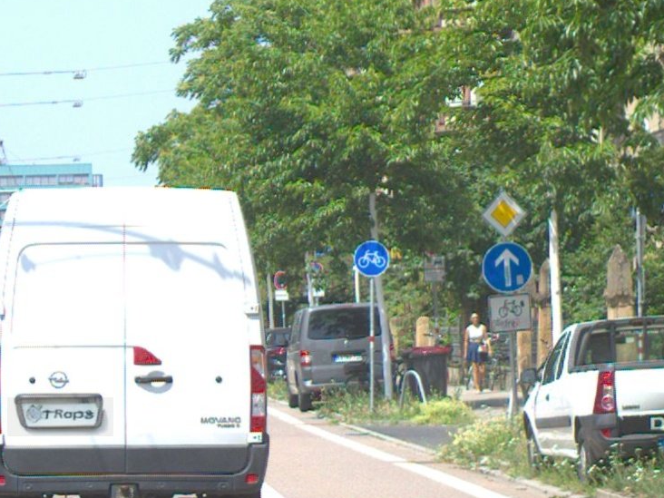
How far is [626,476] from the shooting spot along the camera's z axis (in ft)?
91.2

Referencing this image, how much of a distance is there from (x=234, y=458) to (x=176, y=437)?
16.9 inches

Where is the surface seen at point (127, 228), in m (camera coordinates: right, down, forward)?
(-1.40, -0.15, 21.31)

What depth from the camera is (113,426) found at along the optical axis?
21295 millimetres

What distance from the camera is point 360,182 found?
55.5m

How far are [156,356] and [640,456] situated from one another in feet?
24.1

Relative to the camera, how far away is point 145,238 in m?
21.3

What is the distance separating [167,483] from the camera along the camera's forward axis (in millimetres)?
21148

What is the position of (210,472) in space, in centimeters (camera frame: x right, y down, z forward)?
(-83, 151, 2117)

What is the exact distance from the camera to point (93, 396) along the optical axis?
21188mm

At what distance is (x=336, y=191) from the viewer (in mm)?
53066

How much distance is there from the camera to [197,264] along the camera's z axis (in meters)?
21.4

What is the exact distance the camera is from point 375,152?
52.4m

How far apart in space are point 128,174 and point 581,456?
34.1ft

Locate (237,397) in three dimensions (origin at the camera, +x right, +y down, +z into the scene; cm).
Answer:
(-65, 101, 2127)

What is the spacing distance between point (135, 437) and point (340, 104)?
32.1 m
